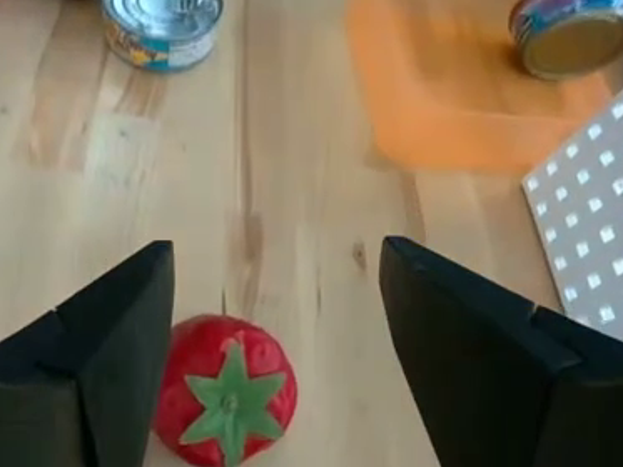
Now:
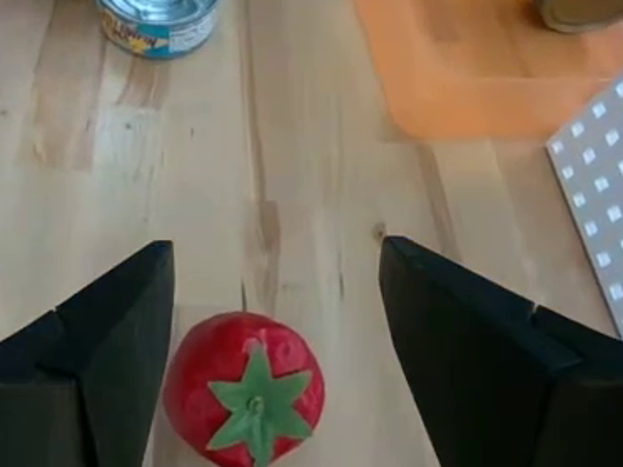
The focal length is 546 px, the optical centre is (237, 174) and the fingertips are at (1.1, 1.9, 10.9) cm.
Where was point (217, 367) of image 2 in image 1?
[195, 364]
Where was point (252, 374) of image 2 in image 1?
[229, 372]
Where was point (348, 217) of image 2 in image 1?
[329, 235]
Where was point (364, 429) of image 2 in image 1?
[333, 438]
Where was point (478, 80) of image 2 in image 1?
[462, 114]
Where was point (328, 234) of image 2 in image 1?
[309, 249]
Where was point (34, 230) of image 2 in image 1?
[23, 225]
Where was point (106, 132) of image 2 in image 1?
[100, 137]
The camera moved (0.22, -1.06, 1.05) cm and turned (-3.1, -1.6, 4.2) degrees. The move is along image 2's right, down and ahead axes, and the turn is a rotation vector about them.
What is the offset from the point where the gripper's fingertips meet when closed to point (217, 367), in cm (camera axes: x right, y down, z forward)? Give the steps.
Same point in image 1: (195, 364)
Lens distortion: small
With the camera's turn undone = (195, 364) rotated by (3.1, 1.6, -4.2) degrees = (224, 333)
Shift in y = 333 - 367 = -34 px
Pixels from centre = 333 - 174 = 159 px
Depth = (focal length · move down - pixels from centre · move ahead) / shift = (546 · (-1.06) - 159 · 1.05) / (-34) = (-578.76 - 166.95) / (-34) = -745.71 / (-34) = 21.9 cm
Right of the camera = (x - centre x) · depth / focal length = (217 - 237) · 21.9 / 546 = -0.8 cm
Down from the camera = (y - centre y) · depth / focal length = (367 - 174) · 21.9 / 546 = 7.7 cm
From the fingertips = (right, down, depth) - fingertips = (-0.8, 7.7, 21.9) - (1.1, 1.9, 10.9) = (-1.9, 5.8, 11.0) cm
Is that point where the fingertips would close? no
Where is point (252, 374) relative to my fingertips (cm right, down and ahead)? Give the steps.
Same point in image 1: (229, 372)
Lens distortion: small
With the camera's turn undone = (229, 372) rotated by (3.1, 1.6, -4.2) degrees = (257, 339)
Shift in y = 339 - 374 = -35 px
Pixels from centre = 339 - 174 = 165 px
Depth = (focal length · move down - pixels from centre · move ahead) / shift = (546 · (-1.06) - 165 · 1.05) / (-35) = (-578.76 - 173.25) / (-35) = -752.01 / (-35) = 21.5 cm
Right of the camera = (x - centre x) · depth / focal length = (252 - 237) · 21.5 / 546 = 0.6 cm
Down from the camera = (y - centre y) · depth / focal length = (374 - 174) · 21.5 / 546 = 7.9 cm
From the fingertips = (right, down, depth) - fingertips = (0.6, 7.9, 21.5) - (1.1, 1.9, 10.9) = (-0.5, 6.0, 10.6) cm
Is that point where the fingertips would close? no
